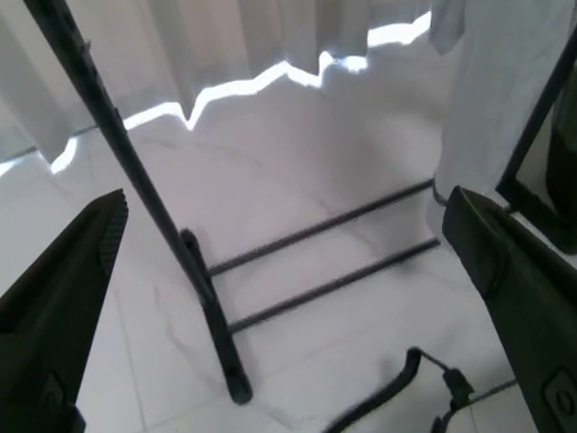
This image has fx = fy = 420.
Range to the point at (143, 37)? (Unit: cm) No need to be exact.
From the lens, the point at (143, 37) is about 106 centimeters away.
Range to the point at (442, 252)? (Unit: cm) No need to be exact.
From the lens, the point at (442, 252) is about 90 centimeters away.
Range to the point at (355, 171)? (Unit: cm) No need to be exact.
From the lens, the point at (355, 171) is about 106 centimeters away.
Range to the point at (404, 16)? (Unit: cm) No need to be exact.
From the lens, the point at (404, 16) is about 137 centimeters away.
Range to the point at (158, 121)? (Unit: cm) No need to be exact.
From the lens, the point at (158, 121) is about 123 centimeters away.
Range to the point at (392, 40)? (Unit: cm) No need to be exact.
From the lens, the point at (392, 40) is about 137 centimeters away.
